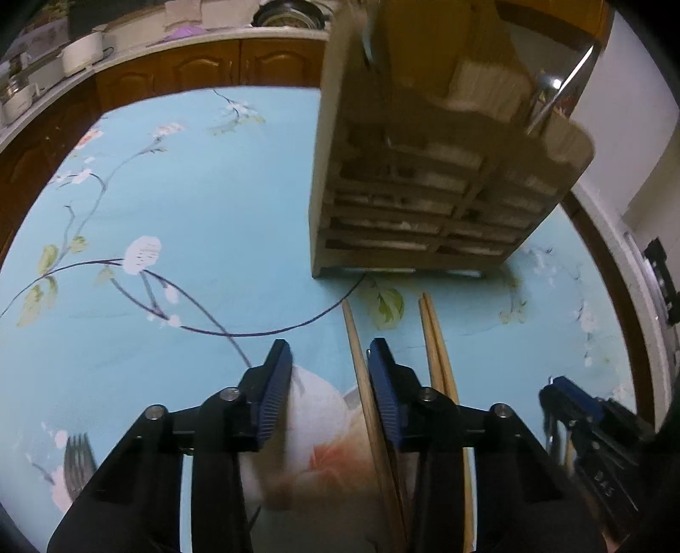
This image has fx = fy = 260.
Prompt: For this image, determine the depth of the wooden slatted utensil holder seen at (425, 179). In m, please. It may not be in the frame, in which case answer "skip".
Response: around 0.100 m

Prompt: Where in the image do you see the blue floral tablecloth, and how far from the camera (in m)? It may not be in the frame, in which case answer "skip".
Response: (191, 192), 0.179 m

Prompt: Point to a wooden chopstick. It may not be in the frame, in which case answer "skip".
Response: (361, 374)

